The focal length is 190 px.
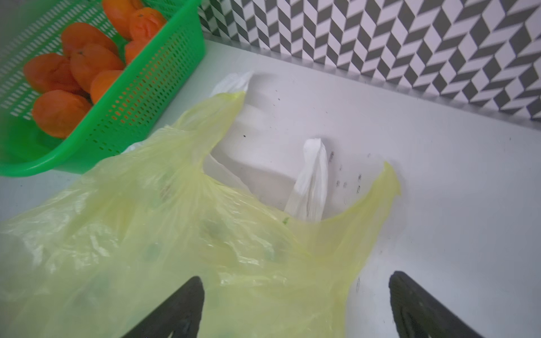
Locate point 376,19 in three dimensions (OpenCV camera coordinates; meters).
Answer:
(0.145, -0.231, 0.297)

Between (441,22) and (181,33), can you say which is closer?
(441,22)

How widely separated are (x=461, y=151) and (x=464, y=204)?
0.09m

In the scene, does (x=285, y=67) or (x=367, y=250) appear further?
(x=285, y=67)

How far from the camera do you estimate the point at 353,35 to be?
1.074 feet

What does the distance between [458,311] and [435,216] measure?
110 mm

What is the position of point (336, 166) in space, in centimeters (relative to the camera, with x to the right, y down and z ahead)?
(8.3, -1.5, 29.9)

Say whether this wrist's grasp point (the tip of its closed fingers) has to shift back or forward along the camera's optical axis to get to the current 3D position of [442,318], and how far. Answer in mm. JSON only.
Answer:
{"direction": "back", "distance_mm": 30}

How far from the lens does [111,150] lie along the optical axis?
0.897ft

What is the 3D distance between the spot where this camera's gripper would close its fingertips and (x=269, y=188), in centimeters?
20.0

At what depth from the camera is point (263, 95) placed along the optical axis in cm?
35.7

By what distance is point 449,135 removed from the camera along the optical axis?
31.8 centimetres

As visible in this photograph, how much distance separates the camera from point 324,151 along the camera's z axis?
29.5 cm

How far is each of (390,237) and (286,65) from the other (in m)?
0.34

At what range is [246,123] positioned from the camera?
1.103 ft

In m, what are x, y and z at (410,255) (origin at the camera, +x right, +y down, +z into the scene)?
(0.168, 0.098, 0.253)

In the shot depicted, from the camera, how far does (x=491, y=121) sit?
1.067 ft

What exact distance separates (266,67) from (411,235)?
1.220 ft

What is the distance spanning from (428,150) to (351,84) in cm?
16.9

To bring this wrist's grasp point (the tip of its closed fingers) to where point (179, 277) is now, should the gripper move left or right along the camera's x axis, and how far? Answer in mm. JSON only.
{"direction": "left", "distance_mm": 133}

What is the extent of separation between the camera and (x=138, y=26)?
1.064 feet

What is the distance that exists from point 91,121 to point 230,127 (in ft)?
0.58

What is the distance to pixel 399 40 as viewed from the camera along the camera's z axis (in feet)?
1.01

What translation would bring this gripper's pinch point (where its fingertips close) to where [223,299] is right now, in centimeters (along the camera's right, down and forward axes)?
(-7.4, 8.9, 13.4)

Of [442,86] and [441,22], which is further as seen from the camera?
[442,86]
